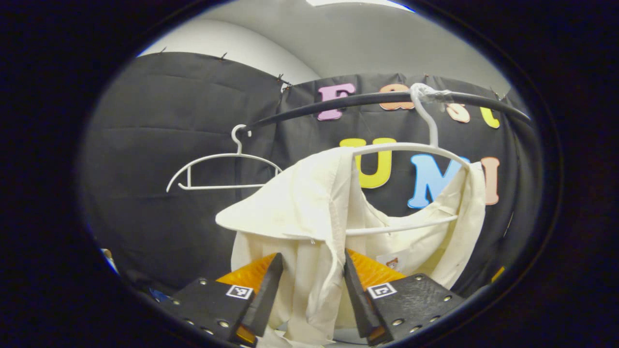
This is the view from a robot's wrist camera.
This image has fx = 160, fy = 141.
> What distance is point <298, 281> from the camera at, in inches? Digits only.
4.2
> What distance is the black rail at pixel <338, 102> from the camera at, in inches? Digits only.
8.6
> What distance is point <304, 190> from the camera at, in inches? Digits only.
4.0
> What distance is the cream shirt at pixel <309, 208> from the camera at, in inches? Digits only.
3.6
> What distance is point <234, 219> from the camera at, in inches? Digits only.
3.9
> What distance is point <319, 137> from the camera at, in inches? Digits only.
40.7
